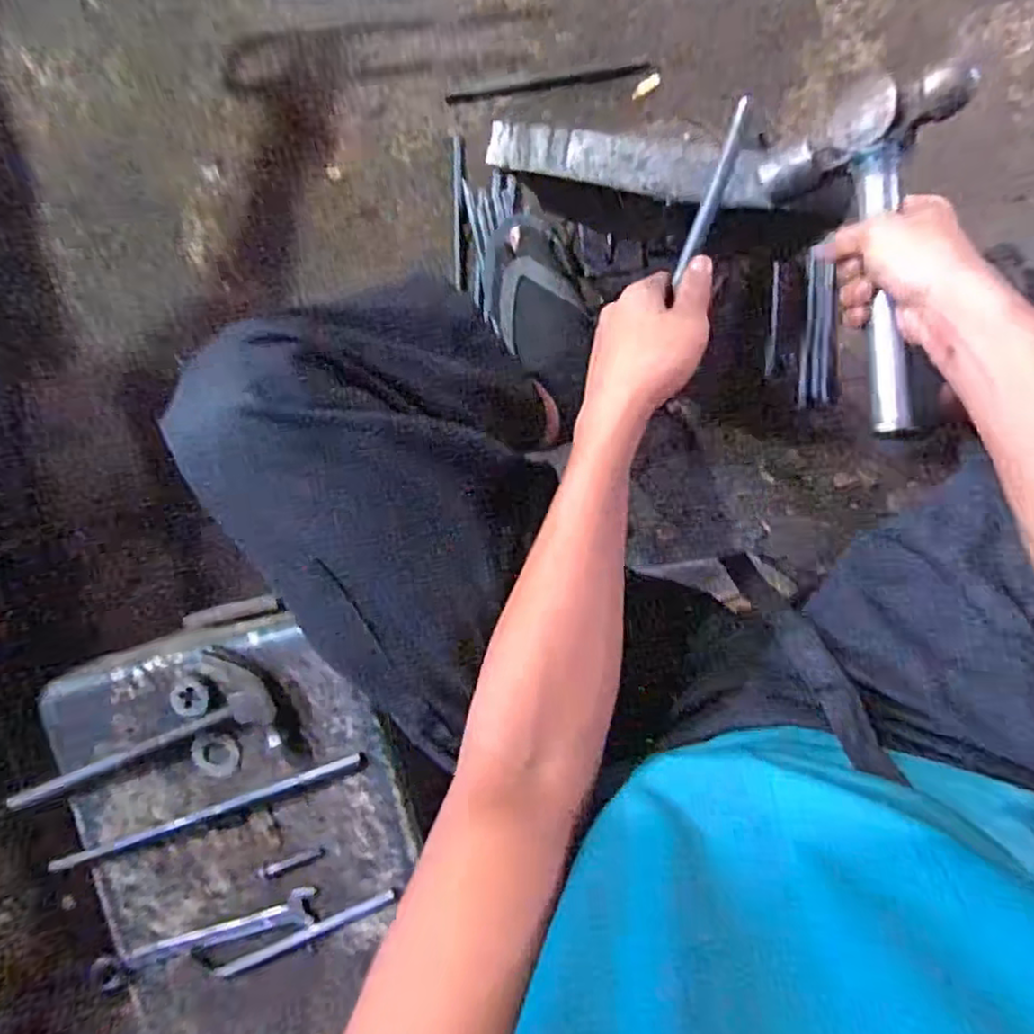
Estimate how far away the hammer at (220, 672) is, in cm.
60.2
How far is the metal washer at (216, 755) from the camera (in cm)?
62.0
